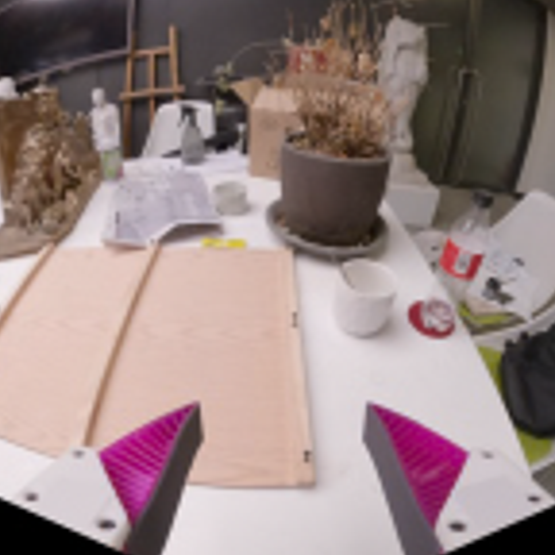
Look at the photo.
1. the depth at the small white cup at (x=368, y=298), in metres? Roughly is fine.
The depth is 0.45 m.
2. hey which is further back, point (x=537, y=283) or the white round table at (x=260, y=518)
Farther: point (x=537, y=283)
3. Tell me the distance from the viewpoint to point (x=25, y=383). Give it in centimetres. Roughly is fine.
It's 38 cm away.
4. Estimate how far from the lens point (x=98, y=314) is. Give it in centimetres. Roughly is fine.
51 cm from the camera.
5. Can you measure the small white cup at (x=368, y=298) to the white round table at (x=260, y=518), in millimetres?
I get 313 mm.
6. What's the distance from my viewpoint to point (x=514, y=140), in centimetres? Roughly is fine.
Maybe 282 cm.
